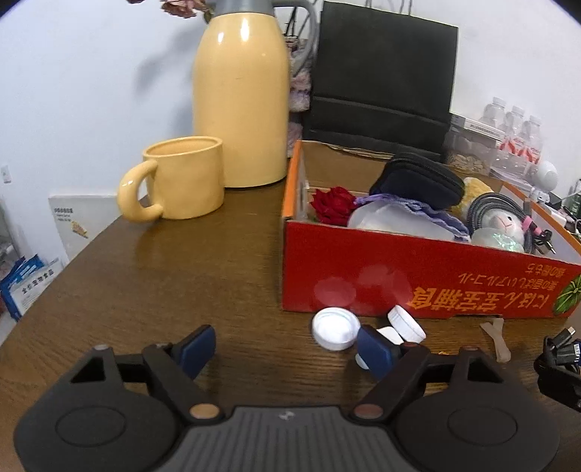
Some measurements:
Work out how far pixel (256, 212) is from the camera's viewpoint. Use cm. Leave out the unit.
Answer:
31.2
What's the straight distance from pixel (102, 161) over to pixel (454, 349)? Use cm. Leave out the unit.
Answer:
91.0
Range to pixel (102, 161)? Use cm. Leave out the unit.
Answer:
67.8
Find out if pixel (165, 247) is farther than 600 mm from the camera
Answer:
no
